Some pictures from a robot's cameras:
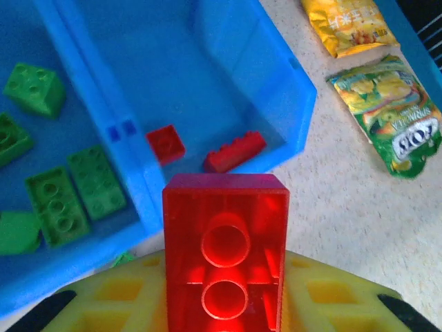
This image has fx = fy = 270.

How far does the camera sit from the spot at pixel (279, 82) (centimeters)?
23.7 centimetres
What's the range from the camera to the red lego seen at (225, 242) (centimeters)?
7.0 centimetres
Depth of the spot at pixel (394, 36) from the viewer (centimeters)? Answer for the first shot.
41.3 centimetres
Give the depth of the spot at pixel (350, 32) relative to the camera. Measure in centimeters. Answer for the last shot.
39.0 centimetres
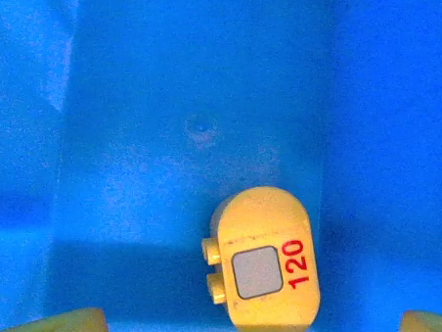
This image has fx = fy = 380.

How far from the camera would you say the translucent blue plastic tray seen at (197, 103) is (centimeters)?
18.4 centimetres
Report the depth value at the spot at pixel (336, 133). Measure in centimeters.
17.5 centimetres
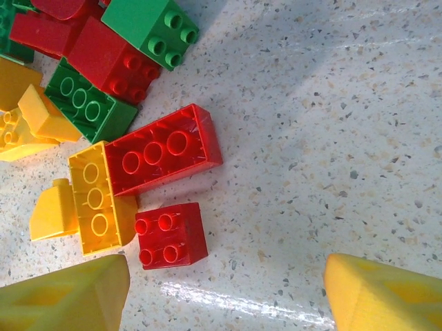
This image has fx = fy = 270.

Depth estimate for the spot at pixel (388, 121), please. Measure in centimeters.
12.2 centimetres
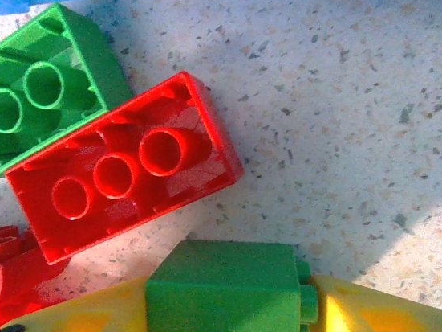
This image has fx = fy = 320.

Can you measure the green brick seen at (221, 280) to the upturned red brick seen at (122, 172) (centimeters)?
4.4 centimetres
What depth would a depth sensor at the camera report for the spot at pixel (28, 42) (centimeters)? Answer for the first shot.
26.0 centimetres
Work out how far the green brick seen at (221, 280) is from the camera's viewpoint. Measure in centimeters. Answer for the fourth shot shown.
7.8 centimetres
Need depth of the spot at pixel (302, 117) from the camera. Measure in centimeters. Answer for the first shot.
23.1 centimetres
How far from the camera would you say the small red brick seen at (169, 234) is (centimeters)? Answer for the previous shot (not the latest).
14.3 centimetres
